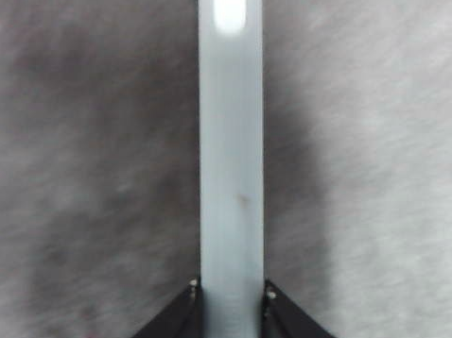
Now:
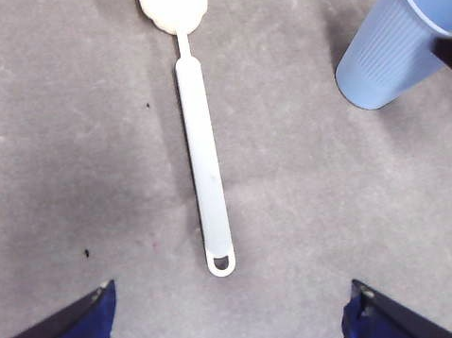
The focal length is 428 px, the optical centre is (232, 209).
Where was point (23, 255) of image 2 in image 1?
out of view
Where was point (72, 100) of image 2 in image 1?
out of view
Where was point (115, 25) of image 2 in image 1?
out of view
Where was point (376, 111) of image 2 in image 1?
out of view
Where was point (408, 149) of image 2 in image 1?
out of view
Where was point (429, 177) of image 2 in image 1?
out of view
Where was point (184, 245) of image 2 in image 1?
out of view
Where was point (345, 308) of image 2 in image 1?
on the gripper
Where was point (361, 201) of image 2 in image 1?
out of view
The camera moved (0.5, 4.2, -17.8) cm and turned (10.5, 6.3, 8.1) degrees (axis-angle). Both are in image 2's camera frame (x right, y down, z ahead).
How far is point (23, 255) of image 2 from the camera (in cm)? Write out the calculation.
In image 1: out of view, so can't triangulate
Depth ≈ 26.4 cm
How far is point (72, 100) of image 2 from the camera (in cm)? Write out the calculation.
In image 1: out of view, so can't triangulate
Depth ≈ 30.7 cm
